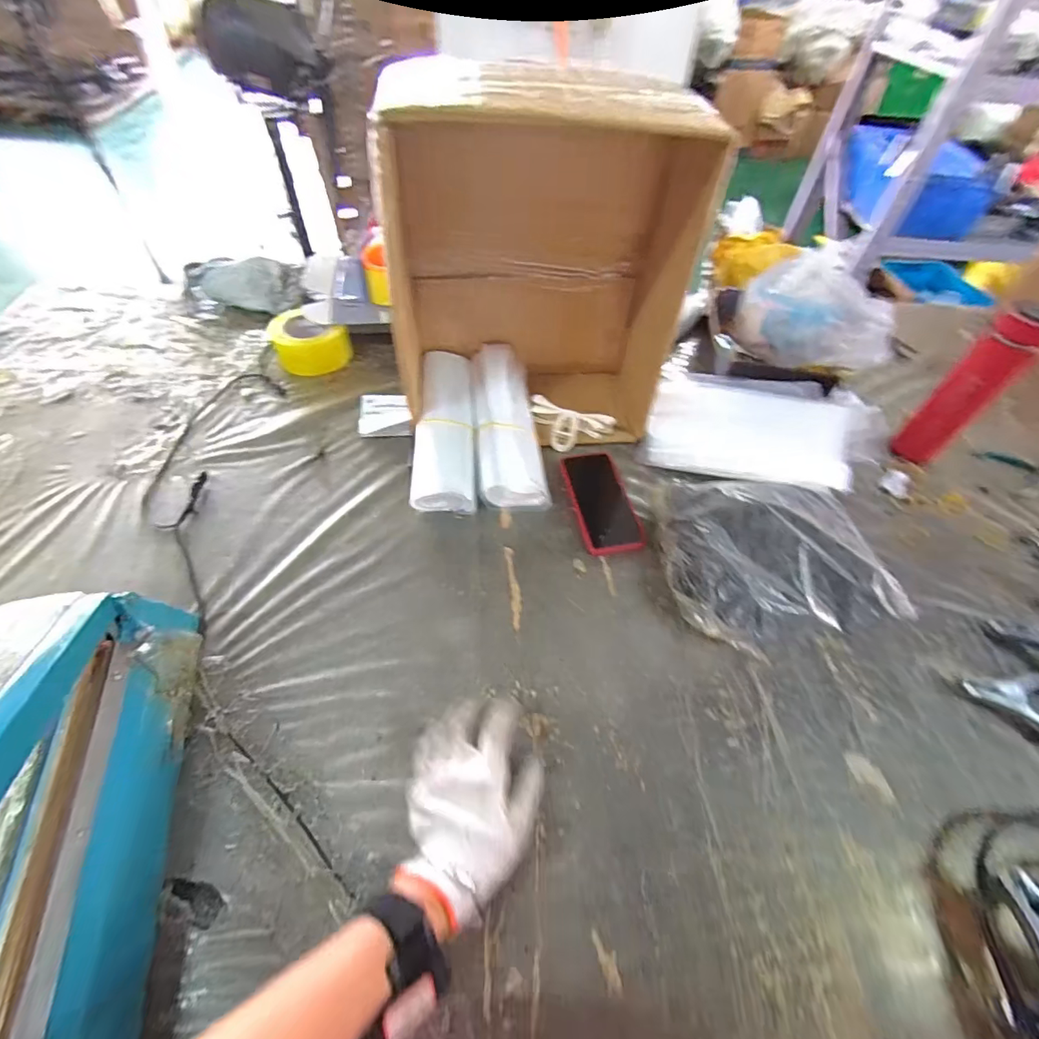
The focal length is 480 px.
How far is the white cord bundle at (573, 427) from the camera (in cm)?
74.1
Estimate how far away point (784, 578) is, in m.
0.558
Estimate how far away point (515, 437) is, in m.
0.657
